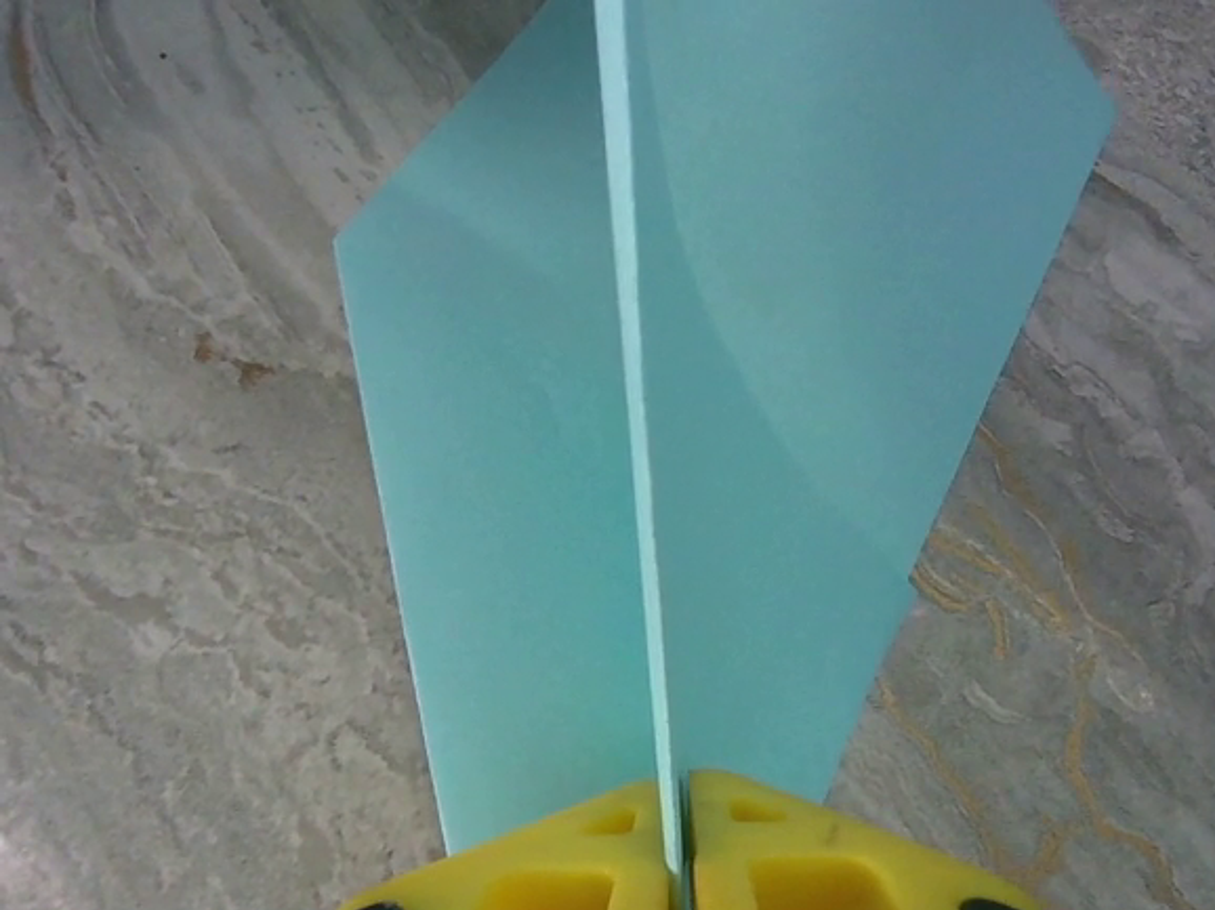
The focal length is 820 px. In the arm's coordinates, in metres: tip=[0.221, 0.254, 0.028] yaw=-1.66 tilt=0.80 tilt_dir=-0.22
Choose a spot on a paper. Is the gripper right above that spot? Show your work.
Paper: at (799, 316)
Going straight down, the gripper lands at: (671, 814)
Error right in the image ≈ 0.018 m
Error up in the image ≈ 0.067 m
Image right, in the arm's axes = (cos(yaw), sin(yaw)) = (cos(-1.66), sin(-1.66)) = (-0.089, -0.996)
Image up, in the arm's axes = (-sin(yaw), cos(yaw)) = (0.996, -0.089)
Move = error right × image right + error up × image up = 0.018 × (-0.089, -0.996) + 0.067 × (0.996, -0.089) = (0.065, -0.024) m
Target = tip + move = (0.221, 0.254) + (0.065, -0.024) = (0.286, 0.230) m
Length of the move = √(0.065² + (-0.024)²) = 0.069 m
Lined up (within 0.02 m)? 0.069 ≥ 0.02, so no
